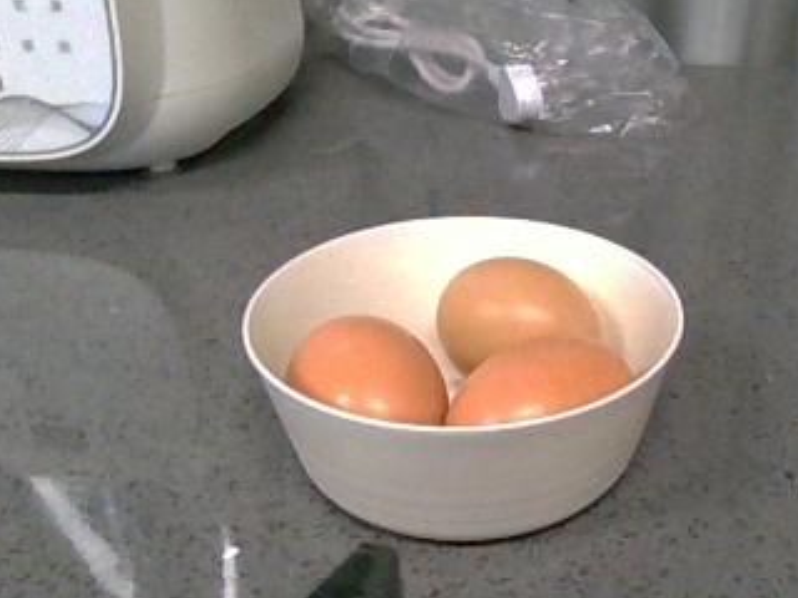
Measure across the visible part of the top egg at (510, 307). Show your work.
True size ≈ 4.5 cm
Edges: (436, 326), (581, 290)
Size in pixels = sqrt((581 - 436)^2 + (326 - 290)^2) = 149 px
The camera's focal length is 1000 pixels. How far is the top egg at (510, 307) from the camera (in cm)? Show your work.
Distance from the camera = focal length * true size / size in pixels = 1000 * 4.5 / 149 = 30.2 cm
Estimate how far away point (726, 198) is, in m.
0.47
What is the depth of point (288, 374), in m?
0.26
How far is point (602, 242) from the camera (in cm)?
30.6
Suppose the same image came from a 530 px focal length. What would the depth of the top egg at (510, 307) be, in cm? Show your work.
Distance from the camera = focal length * true size / size in pixels = 530 * 4.5 / 149 = 16.0 cm
